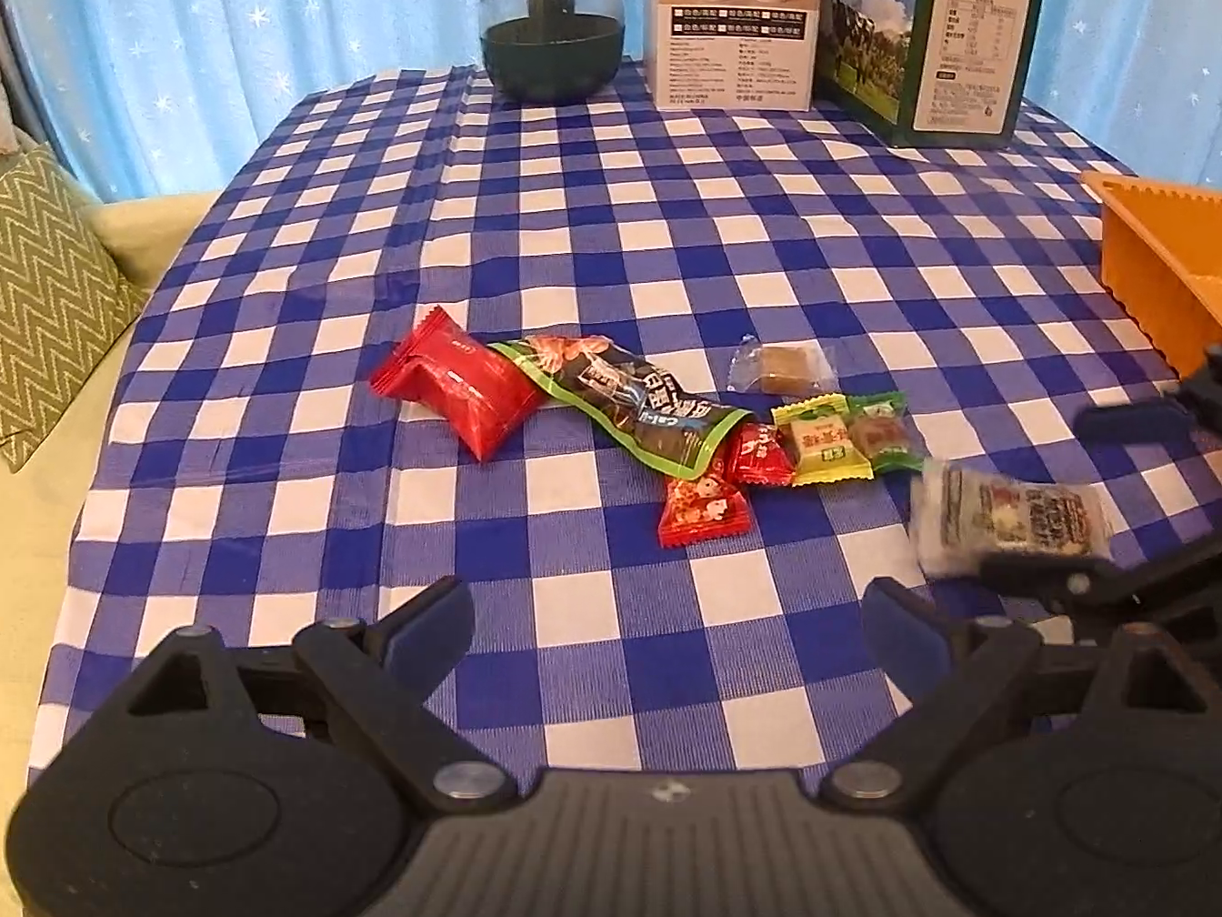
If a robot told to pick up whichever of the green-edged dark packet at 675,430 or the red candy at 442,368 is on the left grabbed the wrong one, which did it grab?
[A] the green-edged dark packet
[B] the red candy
[A] the green-edged dark packet
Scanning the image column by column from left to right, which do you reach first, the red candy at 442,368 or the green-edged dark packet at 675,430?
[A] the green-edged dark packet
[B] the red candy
[B] the red candy
